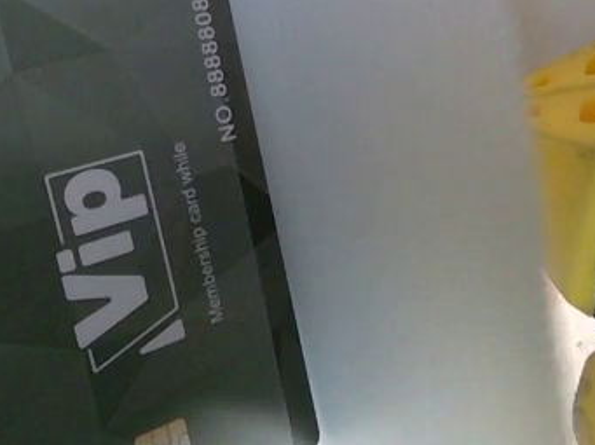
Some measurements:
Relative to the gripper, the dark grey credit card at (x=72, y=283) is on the left.
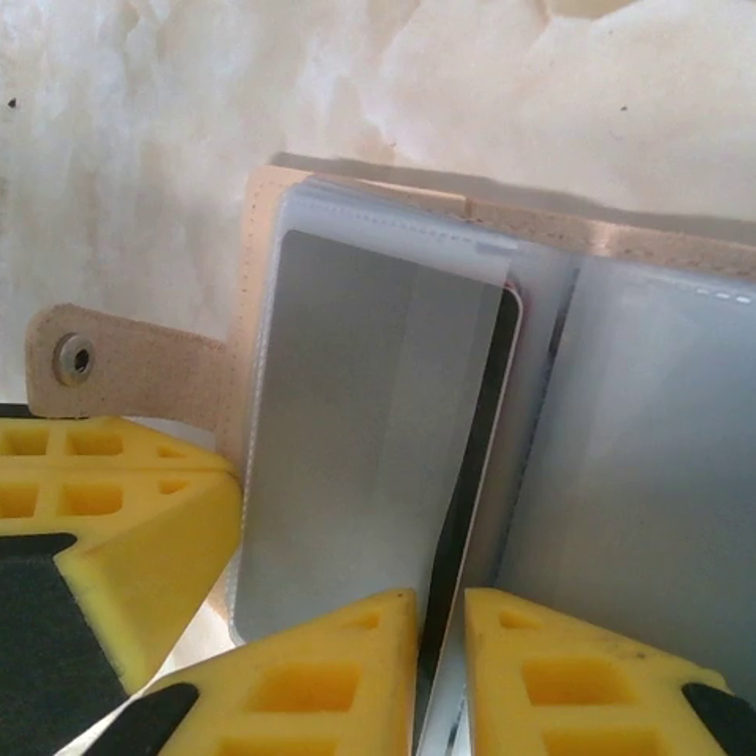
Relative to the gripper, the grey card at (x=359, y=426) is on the left.
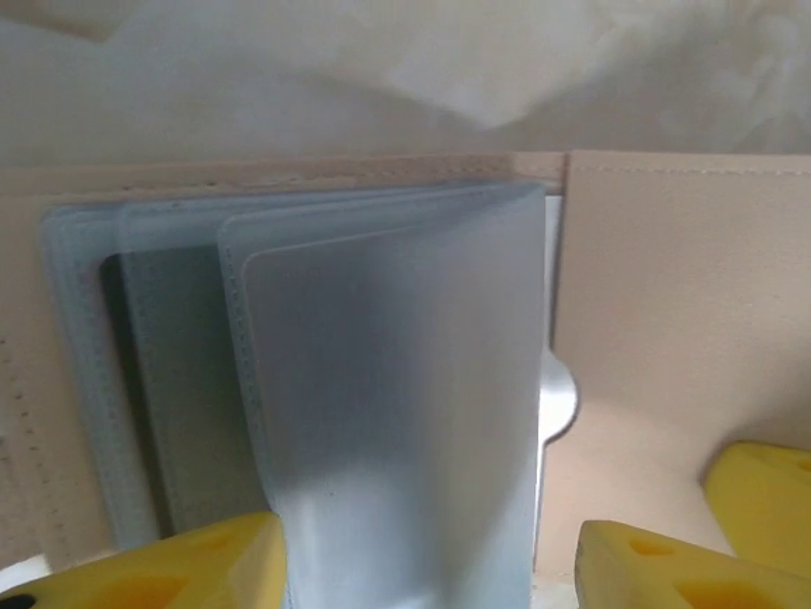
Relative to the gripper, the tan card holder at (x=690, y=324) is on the right.
